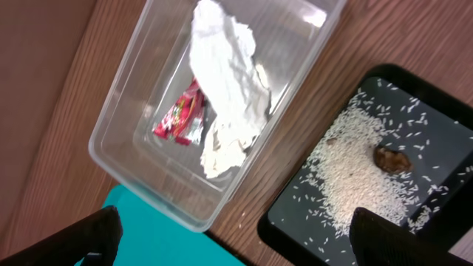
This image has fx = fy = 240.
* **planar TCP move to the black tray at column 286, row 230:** right: 7.5 cm; down: 20.5 cm
